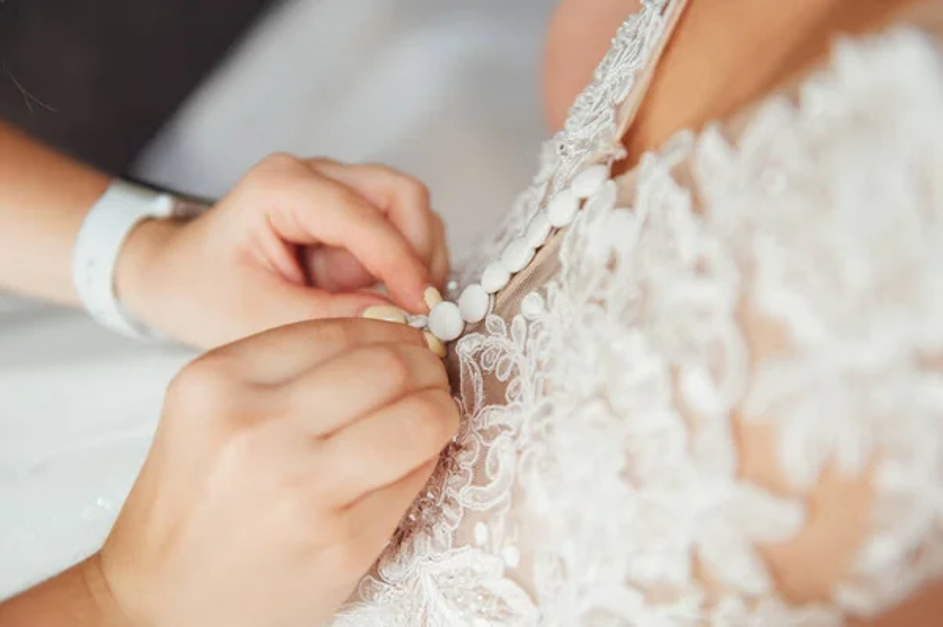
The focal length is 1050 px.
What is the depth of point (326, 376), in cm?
26.8
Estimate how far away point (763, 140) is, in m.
0.23
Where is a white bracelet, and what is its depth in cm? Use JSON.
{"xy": [107, 252], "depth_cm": 40.0}
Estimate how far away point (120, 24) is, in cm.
53.7
